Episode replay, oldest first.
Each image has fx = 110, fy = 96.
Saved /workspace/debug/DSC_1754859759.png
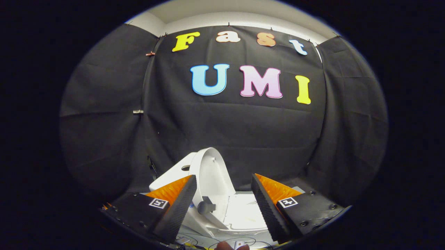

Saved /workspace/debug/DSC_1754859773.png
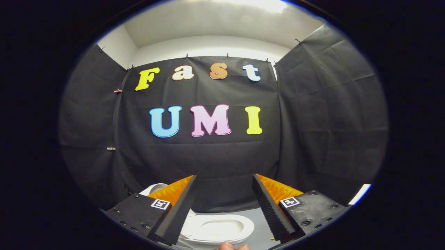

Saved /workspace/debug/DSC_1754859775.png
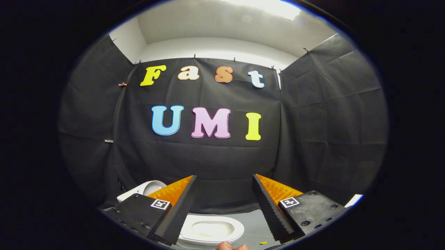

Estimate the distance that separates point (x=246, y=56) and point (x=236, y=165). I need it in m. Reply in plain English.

About 1.71 m, straight-line.

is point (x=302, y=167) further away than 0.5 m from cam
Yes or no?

Yes.

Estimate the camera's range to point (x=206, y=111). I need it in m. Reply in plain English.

Roughly 1.03 m from the viewpoint.

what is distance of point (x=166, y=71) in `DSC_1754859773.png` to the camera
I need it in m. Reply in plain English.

Somewhere near 1.00 m.

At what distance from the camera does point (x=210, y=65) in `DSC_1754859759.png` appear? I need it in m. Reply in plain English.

Close to 0.84 m.

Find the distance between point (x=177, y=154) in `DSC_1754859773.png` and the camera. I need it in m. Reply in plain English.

The depth is 0.93 m.

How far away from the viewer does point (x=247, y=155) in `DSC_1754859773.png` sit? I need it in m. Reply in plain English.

Its depth is about 1.02 m.

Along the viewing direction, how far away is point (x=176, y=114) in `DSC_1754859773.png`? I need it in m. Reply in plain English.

Maybe 0.97 m.

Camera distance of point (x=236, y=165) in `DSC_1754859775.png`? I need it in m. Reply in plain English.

Roughly 1.00 m.

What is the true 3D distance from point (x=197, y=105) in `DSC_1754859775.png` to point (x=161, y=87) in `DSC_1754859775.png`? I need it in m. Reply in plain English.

About 0.49 m.

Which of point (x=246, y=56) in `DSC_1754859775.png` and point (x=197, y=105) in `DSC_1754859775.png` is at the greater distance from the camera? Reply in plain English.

Farther: point (x=246, y=56) in `DSC_1754859775.png`

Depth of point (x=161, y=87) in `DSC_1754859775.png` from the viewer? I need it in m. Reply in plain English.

Its depth is about 0.98 m.

